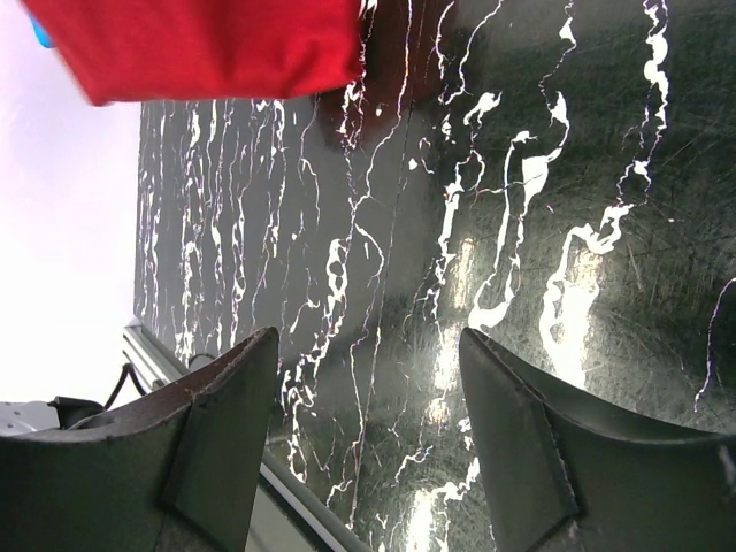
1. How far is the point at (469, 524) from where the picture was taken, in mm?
241
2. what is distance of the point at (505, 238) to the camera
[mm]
222
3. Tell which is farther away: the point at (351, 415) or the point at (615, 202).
point at (351, 415)
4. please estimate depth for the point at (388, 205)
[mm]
283
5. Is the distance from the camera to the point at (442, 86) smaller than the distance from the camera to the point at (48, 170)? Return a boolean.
True
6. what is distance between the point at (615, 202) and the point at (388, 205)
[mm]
136
